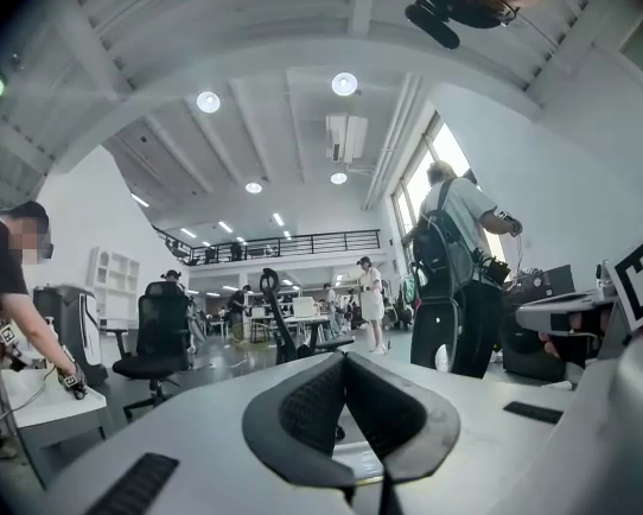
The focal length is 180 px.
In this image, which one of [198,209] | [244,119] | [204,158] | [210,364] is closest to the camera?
[210,364]

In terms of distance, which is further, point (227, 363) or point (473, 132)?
point (227, 363)

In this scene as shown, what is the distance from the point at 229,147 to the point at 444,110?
6027 mm

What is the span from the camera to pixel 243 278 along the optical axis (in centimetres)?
636.2

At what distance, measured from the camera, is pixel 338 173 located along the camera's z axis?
18.113ft

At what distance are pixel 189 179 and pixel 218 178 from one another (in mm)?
1128

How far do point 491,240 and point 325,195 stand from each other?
5.948m

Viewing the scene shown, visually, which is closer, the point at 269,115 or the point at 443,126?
the point at 443,126

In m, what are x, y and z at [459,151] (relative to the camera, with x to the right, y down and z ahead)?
(2.602, -2.114, 2.587)

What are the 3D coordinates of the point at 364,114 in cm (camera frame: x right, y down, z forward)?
(111.0, -404.4, 419.6)

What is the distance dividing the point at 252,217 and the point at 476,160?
23.098 ft

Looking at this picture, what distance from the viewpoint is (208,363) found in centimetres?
260.9

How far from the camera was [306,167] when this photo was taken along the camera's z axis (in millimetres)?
6279

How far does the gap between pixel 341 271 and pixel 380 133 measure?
195.07 inches

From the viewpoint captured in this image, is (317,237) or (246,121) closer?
(246,121)

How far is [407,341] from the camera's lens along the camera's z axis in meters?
3.161

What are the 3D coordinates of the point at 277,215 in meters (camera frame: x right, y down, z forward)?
(-1.751, -1.648, 6.924)

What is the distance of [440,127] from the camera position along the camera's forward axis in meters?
3.005

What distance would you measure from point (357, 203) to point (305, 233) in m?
2.433

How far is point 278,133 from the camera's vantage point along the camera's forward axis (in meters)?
4.977

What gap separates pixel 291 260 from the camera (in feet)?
21.180

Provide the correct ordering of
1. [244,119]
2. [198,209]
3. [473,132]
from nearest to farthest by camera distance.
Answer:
[473,132] → [244,119] → [198,209]

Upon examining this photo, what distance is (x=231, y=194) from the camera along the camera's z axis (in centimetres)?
672.9
